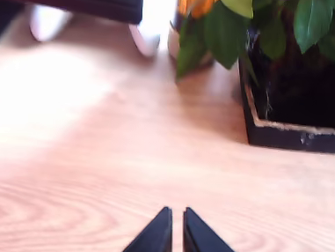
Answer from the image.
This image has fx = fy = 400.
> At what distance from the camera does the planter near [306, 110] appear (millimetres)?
451
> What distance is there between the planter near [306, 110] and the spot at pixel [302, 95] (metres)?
0.020
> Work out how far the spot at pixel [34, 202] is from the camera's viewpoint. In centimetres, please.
36.3
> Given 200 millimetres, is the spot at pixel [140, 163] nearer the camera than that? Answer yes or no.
No
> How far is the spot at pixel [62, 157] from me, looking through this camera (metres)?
0.396
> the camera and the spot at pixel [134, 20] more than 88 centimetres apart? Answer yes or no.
No
